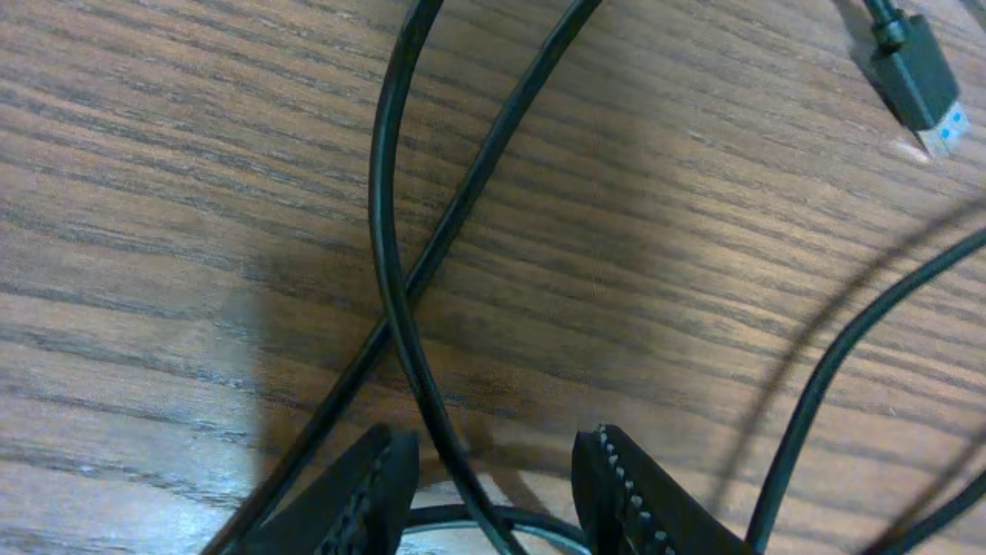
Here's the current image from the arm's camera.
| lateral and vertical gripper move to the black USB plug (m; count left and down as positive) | [-0.11, -0.06] |
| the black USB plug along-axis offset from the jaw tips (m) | 0.07 |
